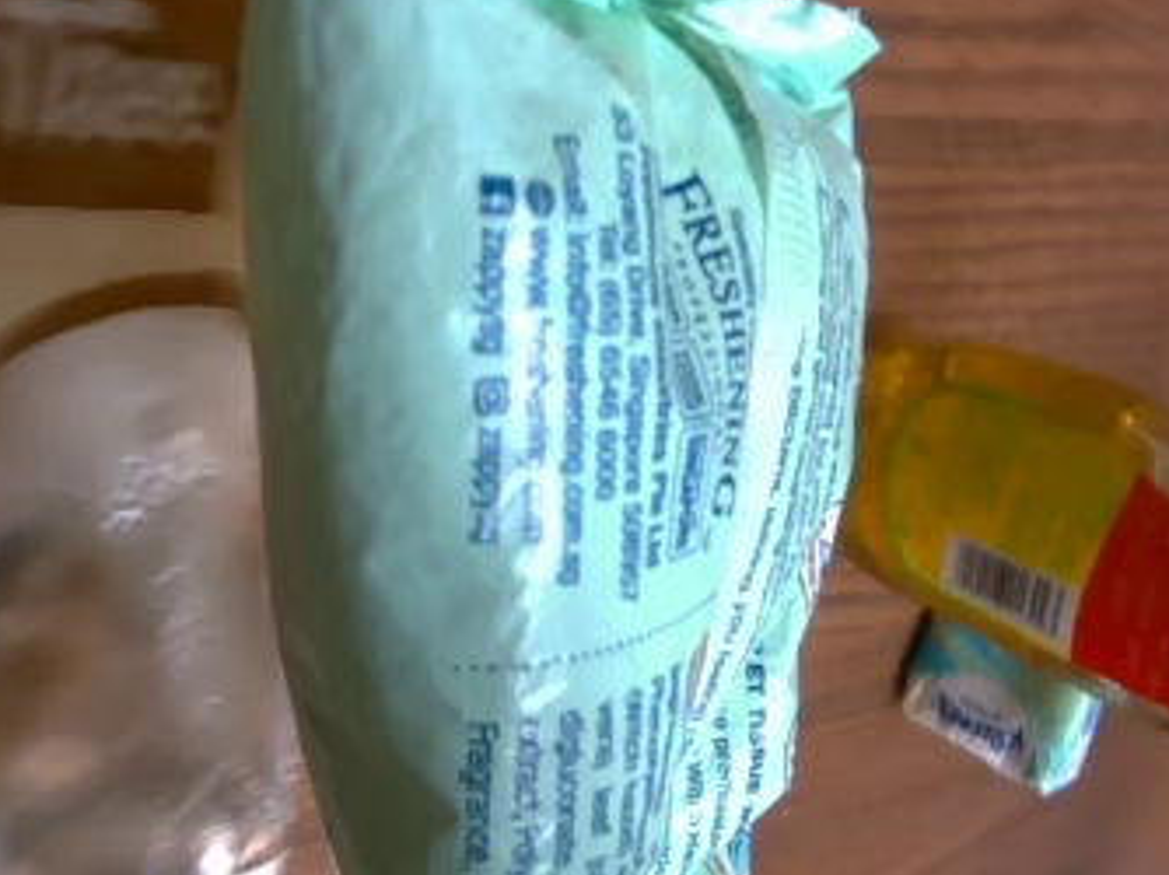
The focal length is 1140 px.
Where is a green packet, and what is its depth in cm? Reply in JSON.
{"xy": [558, 211], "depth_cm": 6.0}
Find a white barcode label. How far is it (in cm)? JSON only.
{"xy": [985, 575], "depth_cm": 25.0}
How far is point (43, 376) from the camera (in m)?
0.14
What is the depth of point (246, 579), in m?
0.17
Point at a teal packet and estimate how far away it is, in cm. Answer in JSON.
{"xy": [1016, 715], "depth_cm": 33.3}
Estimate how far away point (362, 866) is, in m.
0.07
